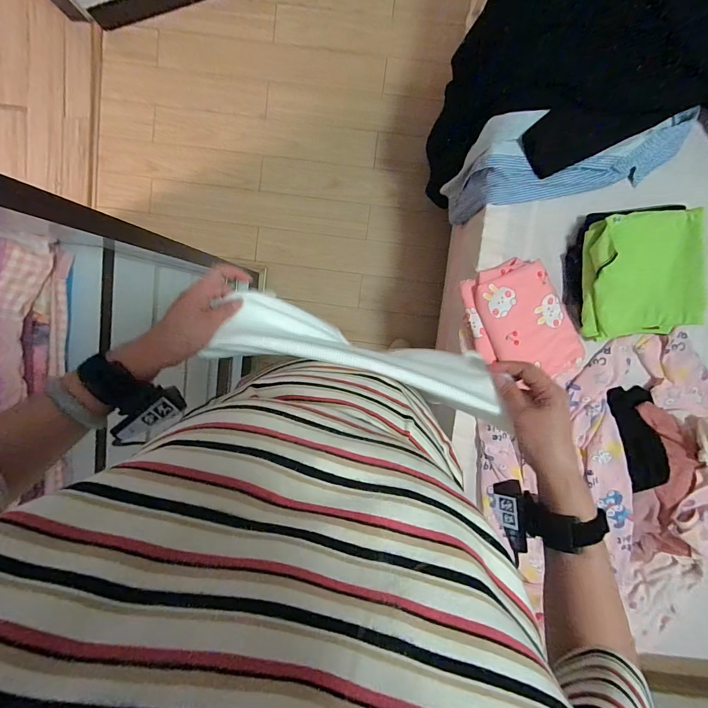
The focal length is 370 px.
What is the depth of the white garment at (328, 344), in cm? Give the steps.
Opposite edges: (211, 338), (501, 404)
True span ≈ 37.9 cm
Span in pixels = √((501 - 211)² + (404 - 338)²) = 297 px
Depth = focal length × true span / span in pixels = 370 × 37.9 / 297 = 47.2 cm
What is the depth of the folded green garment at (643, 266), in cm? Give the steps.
Opposite edges: (644, 210), (644, 333)
True span ≈ 24.4 cm
Span in pixels = 333 - 210 = 123 px
Depth = focal length × true span / span in pixels = 370 × 24.4 / 123 = 73.4 cm
